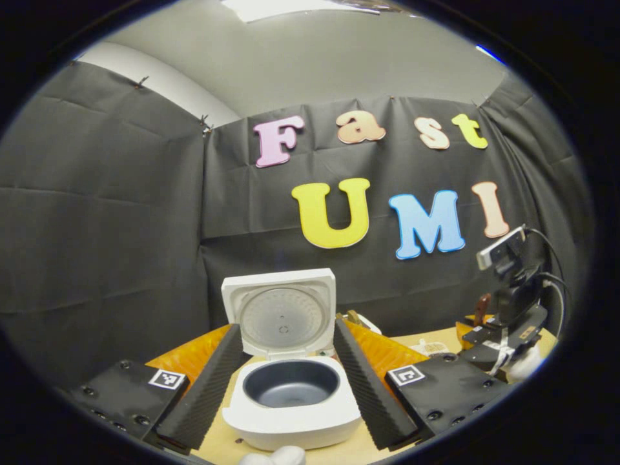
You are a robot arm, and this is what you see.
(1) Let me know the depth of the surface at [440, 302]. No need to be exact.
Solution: 82 centimeters.
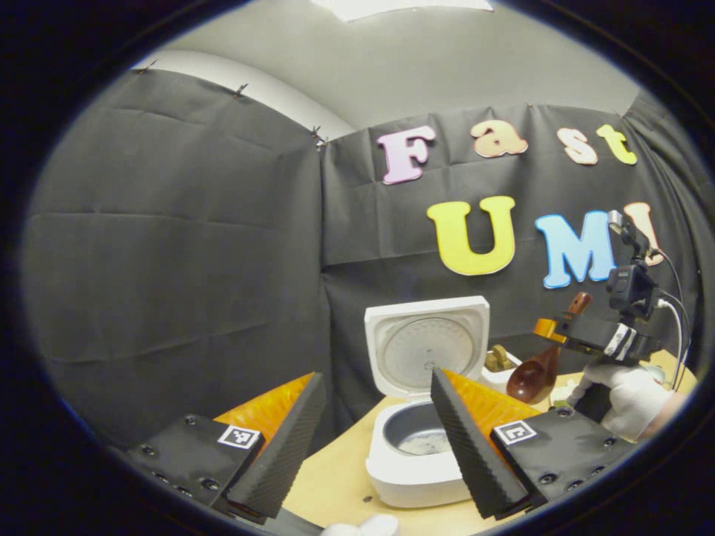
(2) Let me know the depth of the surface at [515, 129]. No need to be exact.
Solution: 76 centimeters.
